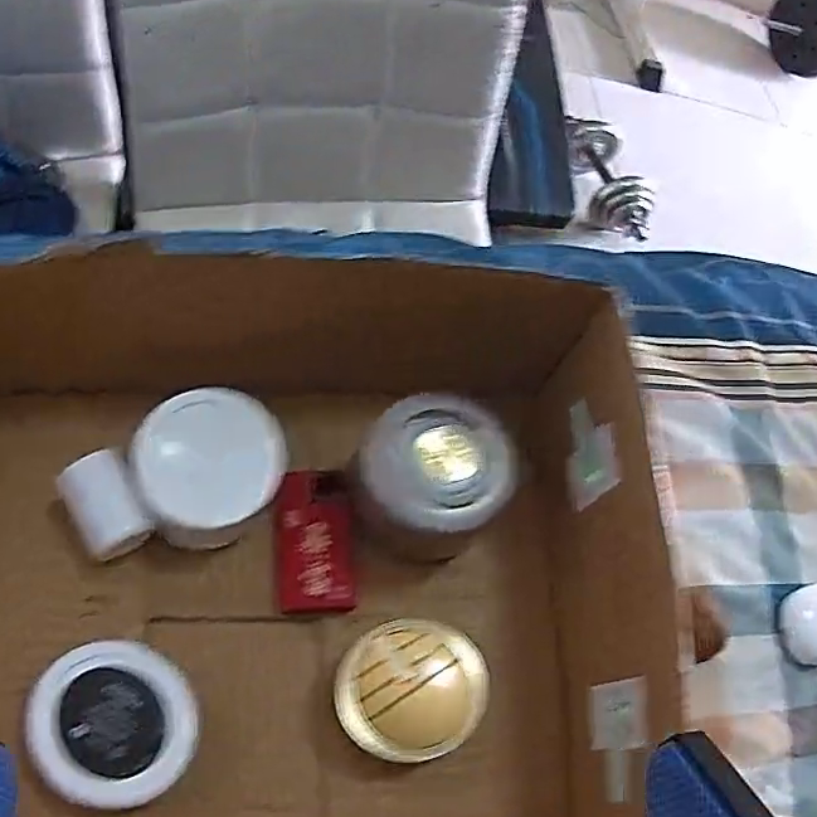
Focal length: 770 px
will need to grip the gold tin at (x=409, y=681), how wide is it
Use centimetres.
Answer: approximately 6.7cm
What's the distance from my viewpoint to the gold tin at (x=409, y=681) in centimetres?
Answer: approximately 32.2cm
